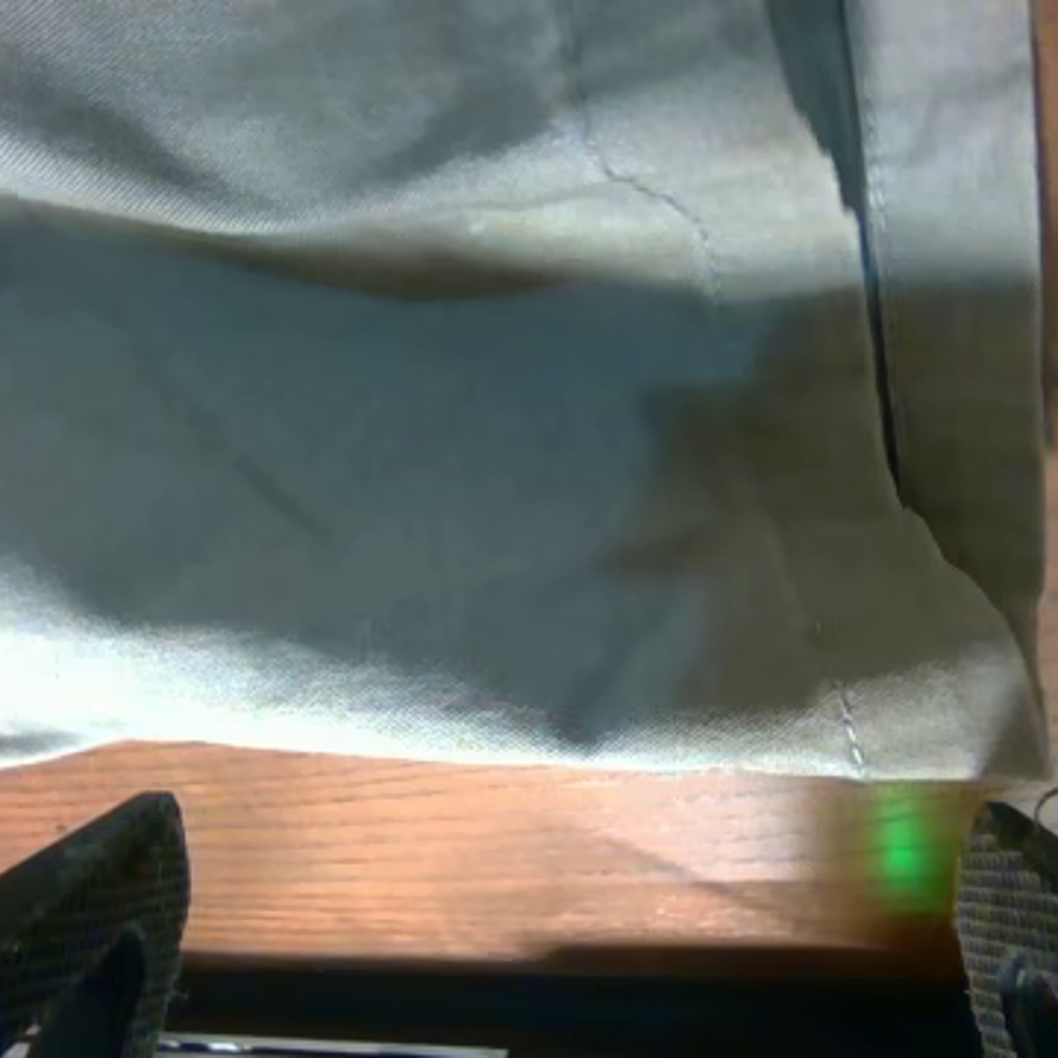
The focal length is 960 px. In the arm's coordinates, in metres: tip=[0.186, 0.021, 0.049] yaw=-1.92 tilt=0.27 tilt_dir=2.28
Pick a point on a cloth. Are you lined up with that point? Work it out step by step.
Cloth: at (292, 368)
Where the gripper would land: (621, 565)
Gap right in the image ≈ -0.049 m
Gap up in the image ≈ 0.020 m
Image right, in the arm's axes = (cos(yaw), sin(yaw)) = (cos(-1.92), sin(-1.92)) = (-0.342, -0.940)
Image up, in the arm's axes = (-sin(yaw), cos(yaw)) = (0.940, -0.342)
Move = gap right × image right + gap up × image up = -0.049 × (-0.342, -0.940) + 0.020 × (0.940, -0.342) = (0.036, 0.039) m
Goal = tip + move = (0.186, 0.021) + (0.036, 0.039) = (0.222, 0.060) m
Length of the move = √(0.036² + 0.039²) = 0.053 m
Lined up (within 0.02 m)? 0.053 ≥ 0.02, so no
